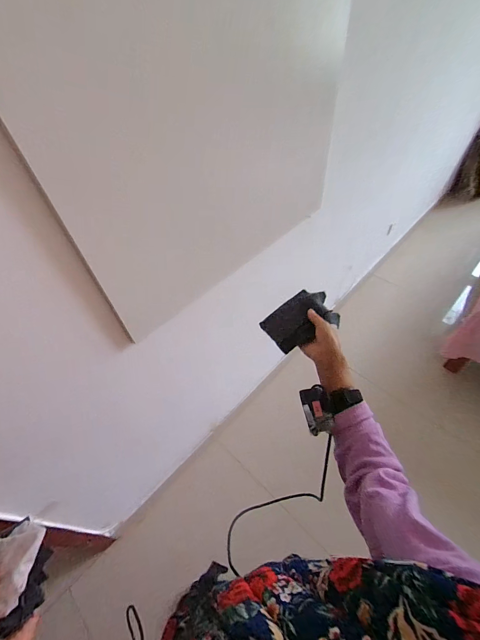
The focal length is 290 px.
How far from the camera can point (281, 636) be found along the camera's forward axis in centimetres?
22.5

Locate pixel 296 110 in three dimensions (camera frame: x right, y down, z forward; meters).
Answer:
(0.158, -0.583, 0.820)

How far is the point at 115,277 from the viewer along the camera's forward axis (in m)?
1.068

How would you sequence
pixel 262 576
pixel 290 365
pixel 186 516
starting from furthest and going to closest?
1. pixel 290 365
2. pixel 186 516
3. pixel 262 576

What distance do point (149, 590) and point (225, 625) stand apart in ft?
4.382

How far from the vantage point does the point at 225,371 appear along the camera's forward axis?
1605 millimetres

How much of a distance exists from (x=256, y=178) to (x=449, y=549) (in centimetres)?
96.5

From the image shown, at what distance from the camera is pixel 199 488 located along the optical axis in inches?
55.66

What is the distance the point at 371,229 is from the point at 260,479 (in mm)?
1605

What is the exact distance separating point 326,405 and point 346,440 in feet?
0.194

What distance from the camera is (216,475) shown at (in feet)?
4.750

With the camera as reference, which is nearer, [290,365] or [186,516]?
[186,516]

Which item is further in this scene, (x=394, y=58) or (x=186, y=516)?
(x=394, y=58)

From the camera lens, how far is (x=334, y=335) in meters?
0.545

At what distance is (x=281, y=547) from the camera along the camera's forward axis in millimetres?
1322

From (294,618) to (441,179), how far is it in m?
2.600

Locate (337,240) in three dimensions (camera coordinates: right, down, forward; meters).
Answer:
(0.633, -0.516, 1.913)

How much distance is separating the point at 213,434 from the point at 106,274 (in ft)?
3.042

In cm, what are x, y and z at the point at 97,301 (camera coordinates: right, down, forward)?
(-30.2, -4.0, 62.5)

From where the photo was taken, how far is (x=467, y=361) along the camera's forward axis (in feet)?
5.171

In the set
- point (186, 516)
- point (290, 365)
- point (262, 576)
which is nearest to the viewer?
point (262, 576)

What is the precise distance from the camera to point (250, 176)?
37.28 inches

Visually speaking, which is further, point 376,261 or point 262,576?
point 376,261
